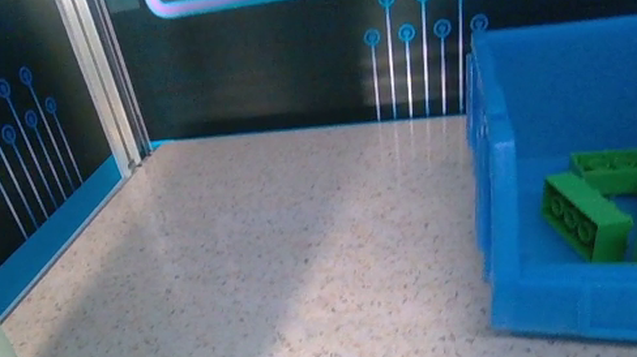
Is the curved green brick at pixel <588, 220> more than 55 mm wide? (Y/N)
N.
In this photo, which way must the blue tray at pixel <556, 90> travel vertically to reach the curved green brick at pixel <588, 220>: up or down?
Down.
which way must the curved green brick at pixel <588, 220> travel sideways to end up centred in the photo?
Left.
Centring the blue tray at pixel <556, 90> horizontally in the frame: does it need to travel right or left?
Left.
